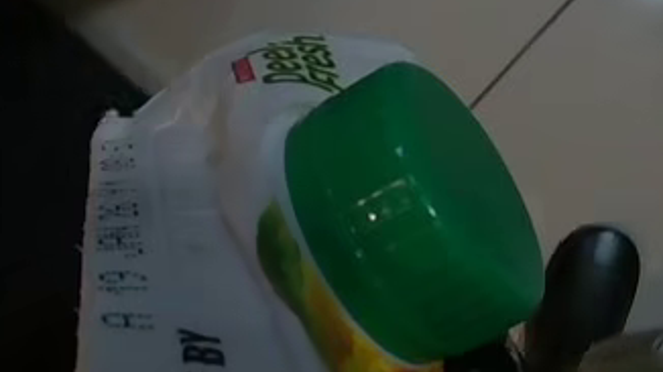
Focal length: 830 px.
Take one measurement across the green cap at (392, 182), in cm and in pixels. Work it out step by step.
Actual span ≈ 2.6 cm
Opposite edges: (342, 95), (483, 342)
Apparent span = √((483 − 342)² + (342 − 95)²) = 284 px
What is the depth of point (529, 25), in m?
0.645
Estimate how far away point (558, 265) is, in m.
0.662
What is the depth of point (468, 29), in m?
0.651
